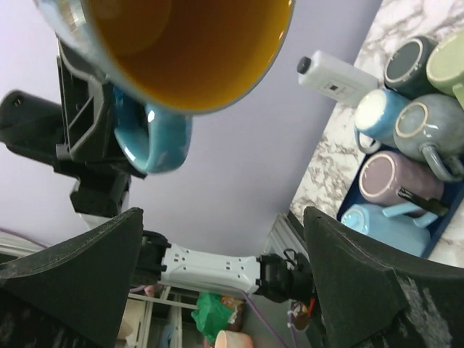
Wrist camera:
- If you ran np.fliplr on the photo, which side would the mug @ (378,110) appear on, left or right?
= left
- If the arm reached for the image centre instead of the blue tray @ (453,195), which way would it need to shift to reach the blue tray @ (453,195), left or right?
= right
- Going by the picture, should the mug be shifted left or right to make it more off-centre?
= right
